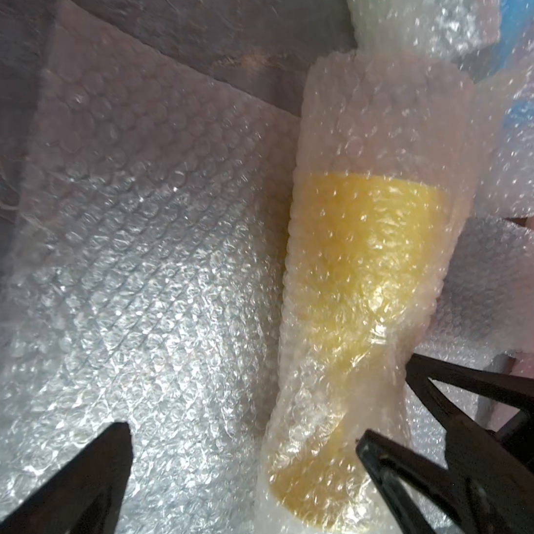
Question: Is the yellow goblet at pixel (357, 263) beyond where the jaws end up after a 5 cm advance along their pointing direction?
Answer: yes

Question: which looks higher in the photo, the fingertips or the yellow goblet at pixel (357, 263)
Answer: The yellow goblet at pixel (357, 263) is higher in the photo.

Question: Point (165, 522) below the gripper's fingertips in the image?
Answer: Yes.

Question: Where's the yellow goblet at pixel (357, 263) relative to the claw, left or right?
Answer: Right, that's it.

